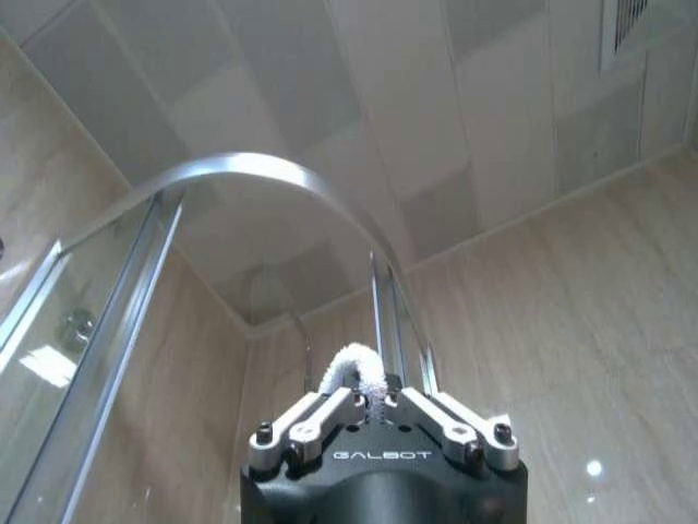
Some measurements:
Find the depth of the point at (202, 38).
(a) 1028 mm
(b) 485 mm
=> a
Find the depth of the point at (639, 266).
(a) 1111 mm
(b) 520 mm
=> a
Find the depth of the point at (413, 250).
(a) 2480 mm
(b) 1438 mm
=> b
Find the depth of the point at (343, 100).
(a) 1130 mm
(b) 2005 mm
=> a
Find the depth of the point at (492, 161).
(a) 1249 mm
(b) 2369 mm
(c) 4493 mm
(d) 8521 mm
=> a
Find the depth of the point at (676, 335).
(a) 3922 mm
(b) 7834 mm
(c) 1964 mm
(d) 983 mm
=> d
